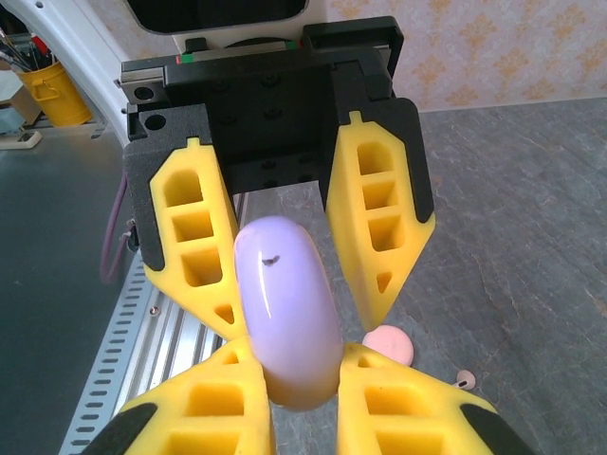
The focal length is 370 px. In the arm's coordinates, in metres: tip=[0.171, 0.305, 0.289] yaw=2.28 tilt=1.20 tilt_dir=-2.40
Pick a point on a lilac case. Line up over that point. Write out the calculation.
Lilac case: at (285, 303)
Going straight down, the gripper lands at: (308, 363)
Offset right in the picture ≈ -0.002 m
Offset up in the picture ≈ 0.002 m
Picture right, in the arm's axes = (cos(yaw), sin(yaw)) = (cos(2.28), sin(2.28)) = (-0.651, 0.759)
Picture up, in the arm's axes = (-sin(yaw), cos(yaw)) = (-0.759, -0.651)
Move = offset right × picture right + offset up × picture up = -0.002 × (-0.651, 0.759) + 0.002 × (-0.759, -0.651) = (0.000, -0.003) m
Goal = tip + move = (0.171, 0.305) + (0.000, -0.003) = (0.171, 0.302) m
Distance to move = √(0.000² + (-0.003)²) = 0.003 m
Lined up before the move (within 0.02 m)? 0.003 < 0.02, so yes
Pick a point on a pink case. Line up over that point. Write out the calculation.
Pink case: at (389, 344)
Going straight down, the gripper lands at: (308, 363)
Offset right in the picture ≈ 0.056 m
Offset up in the picture ≈ 0.119 m
Picture right, in the arm's axes = (cos(yaw), sin(yaw)) = (cos(2.28), sin(2.28)) = (-0.651, 0.759)
Picture up, in the arm's axes = (-sin(yaw), cos(yaw)) = (-0.759, -0.651)
Move = offset right × picture right + offset up × picture up = 0.056 × (-0.651, 0.759) + 0.119 × (-0.759, -0.651) = (-0.127, -0.035) m
Goal = tip + move = (0.171, 0.305) + (-0.127, -0.035) = (0.044, 0.270) m
Distance to move = √((-0.127)² + (-0.035)²) = 0.132 m
Lined up before the move (within 0.02 m)? 0.132 ≥ 0.02, so no
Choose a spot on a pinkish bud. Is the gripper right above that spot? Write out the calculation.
Pinkish bud: at (465, 380)
Going straight down, the gripper lands at: (308, 363)
Offset right in the picture ≈ 0.120 m
Offset up in the picture ≈ 0.084 m (as if seen from straight overhead; perspective puts the point's pixel below the landing spot)
Picture right, in the arm's axes = (cos(yaw), sin(yaw)) = (cos(2.28), sin(2.28)) = (-0.651, 0.759)
Picture up, in the arm's axes = (-sin(yaw), cos(yaw)) = (-0.759, -0.651)
Move = offset right × picture right + offset up × picture up = 0.120 × (-0.651, 0.759) + 0.084 × (-0.759, -0.651) = (-0.142, 0.036) m
Goal = tip + move = (0.171, 0.305) + (-0.142, 0.036) = (0.029, 0.341) m
Distance to move = √((-0.142)² + 0.036²) = 0.146 m
Lined up (within 0.02 m)? 0.146 ≥ 0.02, so no
